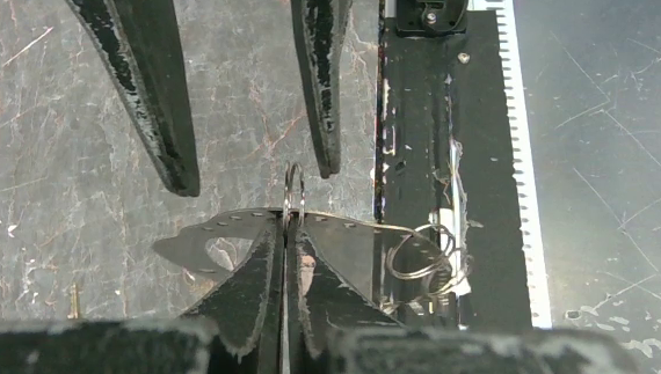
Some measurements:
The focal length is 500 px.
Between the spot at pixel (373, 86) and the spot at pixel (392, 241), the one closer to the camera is the spot at pixel (392, 241).
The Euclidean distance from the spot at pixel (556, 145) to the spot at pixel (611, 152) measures 0.045 m.
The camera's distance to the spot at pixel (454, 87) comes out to 0.478 m.
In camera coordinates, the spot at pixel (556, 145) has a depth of 0.449 m.
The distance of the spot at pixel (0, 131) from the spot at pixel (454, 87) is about 0.454 m.
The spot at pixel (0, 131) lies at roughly 0.483 m from the camera.
